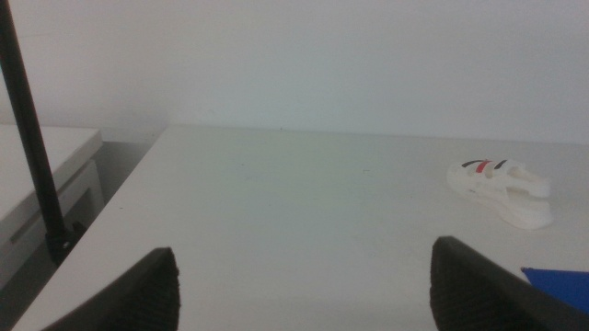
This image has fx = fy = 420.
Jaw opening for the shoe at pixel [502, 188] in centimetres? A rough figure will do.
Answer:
about 6 cm
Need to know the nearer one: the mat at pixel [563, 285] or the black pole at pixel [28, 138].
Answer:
the mat
